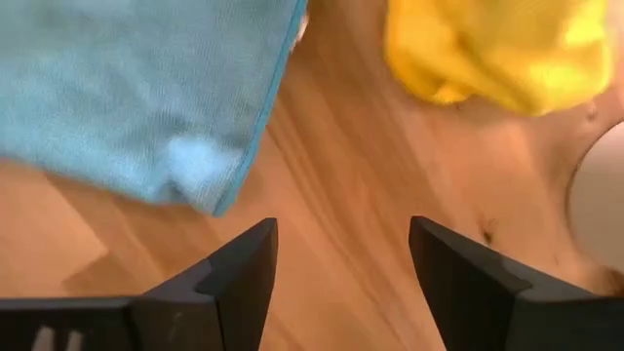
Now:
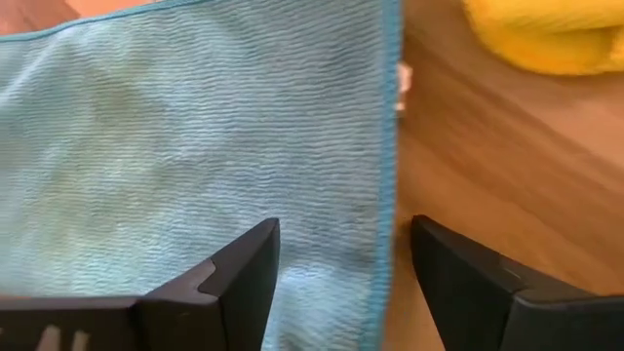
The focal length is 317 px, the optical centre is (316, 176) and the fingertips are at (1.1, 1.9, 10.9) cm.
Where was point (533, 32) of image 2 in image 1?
[408, 60]
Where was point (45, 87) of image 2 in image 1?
out of view
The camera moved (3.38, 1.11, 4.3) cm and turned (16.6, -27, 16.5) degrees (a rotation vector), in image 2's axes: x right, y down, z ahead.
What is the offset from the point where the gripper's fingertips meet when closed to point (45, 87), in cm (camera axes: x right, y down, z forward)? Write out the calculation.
Same point in image 1: out of view, so can't triangulate
Depth ≈ 16.5 cm
Right of the camera ≈ -14.3 cm
Down from the camera ≈ -4.7 cm
From the fingertips = (right, down, depth) - fingertips = (-14.3, -4.7, 16.5) - (1.1, 1.9, 10.9) = (-15.4, -6.6, 5.6) cm
Between the fingers? no
